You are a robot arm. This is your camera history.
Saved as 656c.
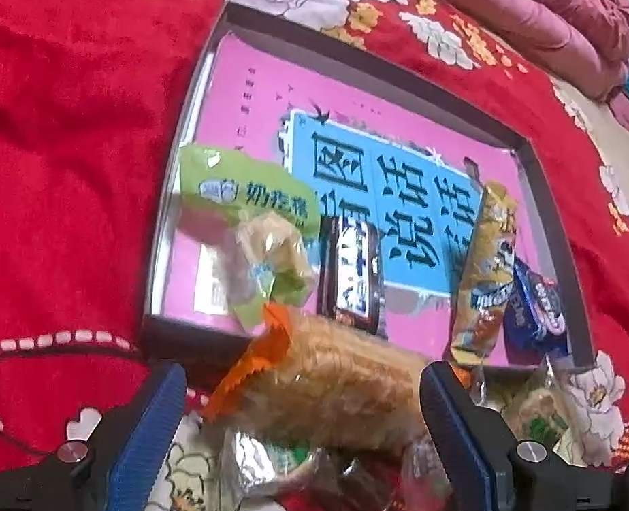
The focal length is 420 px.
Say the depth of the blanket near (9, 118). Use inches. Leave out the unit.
6.8
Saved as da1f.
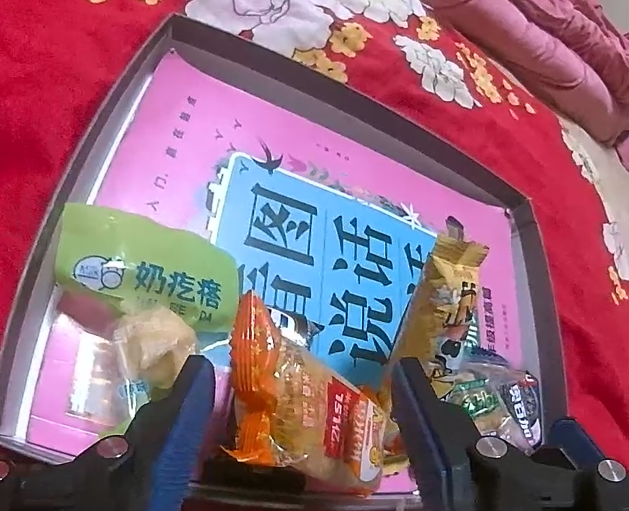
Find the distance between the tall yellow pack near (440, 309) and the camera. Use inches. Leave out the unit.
6.3
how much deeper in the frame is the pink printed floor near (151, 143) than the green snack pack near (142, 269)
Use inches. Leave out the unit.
1.8
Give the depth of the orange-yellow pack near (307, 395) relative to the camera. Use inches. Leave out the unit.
4.4
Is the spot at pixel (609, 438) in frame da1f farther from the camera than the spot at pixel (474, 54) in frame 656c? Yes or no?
no
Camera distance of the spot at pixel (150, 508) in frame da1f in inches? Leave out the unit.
2.4
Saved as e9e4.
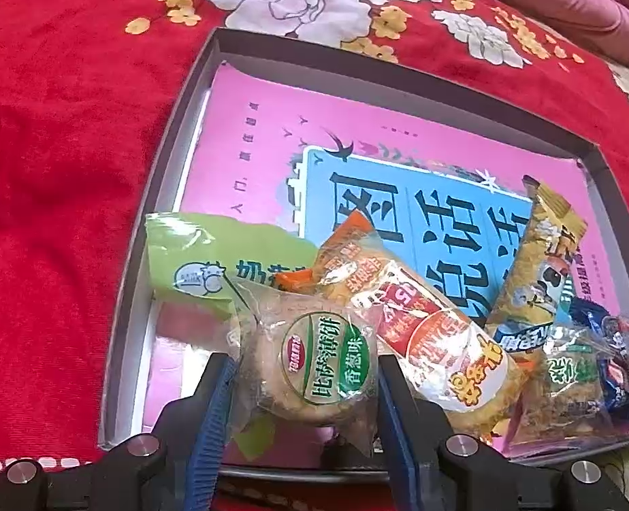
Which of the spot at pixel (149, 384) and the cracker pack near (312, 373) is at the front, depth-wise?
cracker pack near (312, 373)
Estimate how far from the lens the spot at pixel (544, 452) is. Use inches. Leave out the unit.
6.3
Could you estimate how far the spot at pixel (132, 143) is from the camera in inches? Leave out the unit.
7.5
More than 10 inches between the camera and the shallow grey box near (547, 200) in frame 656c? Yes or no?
yes
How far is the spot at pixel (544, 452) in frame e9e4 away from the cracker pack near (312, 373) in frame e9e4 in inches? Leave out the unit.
5.4
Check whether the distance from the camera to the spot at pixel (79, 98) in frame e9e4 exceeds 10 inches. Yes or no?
no
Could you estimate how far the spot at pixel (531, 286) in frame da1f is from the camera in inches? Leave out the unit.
11.5
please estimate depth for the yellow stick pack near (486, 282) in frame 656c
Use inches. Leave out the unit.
9.2
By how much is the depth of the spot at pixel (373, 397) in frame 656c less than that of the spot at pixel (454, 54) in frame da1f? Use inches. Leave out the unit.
10.6
